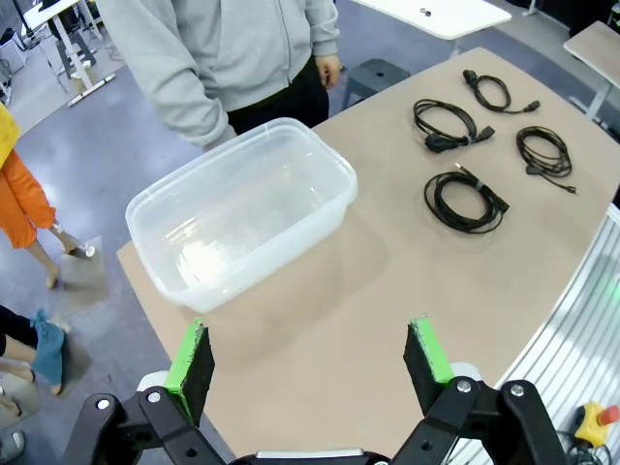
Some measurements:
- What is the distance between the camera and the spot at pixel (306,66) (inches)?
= 32.7
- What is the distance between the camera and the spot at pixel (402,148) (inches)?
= 27.5
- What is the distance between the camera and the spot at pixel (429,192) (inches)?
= 25.1
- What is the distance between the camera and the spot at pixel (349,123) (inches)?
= 29.2
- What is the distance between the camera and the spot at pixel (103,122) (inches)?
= 88.0
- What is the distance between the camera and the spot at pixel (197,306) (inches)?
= 19.3
